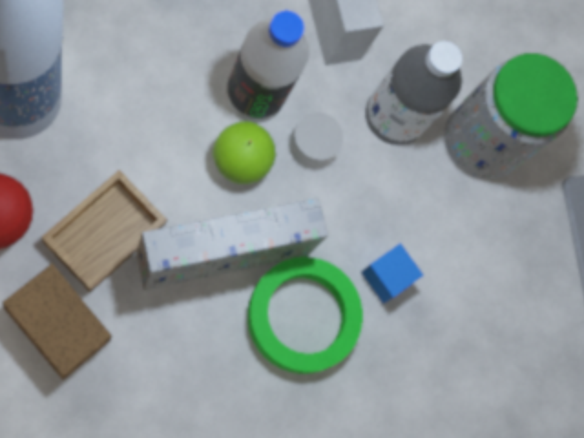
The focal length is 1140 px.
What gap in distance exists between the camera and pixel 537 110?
105.1 cm

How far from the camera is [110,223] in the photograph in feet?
3.606

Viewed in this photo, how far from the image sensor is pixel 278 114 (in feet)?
3.815

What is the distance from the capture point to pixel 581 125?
48.33 inches

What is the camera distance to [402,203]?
45.89 inches
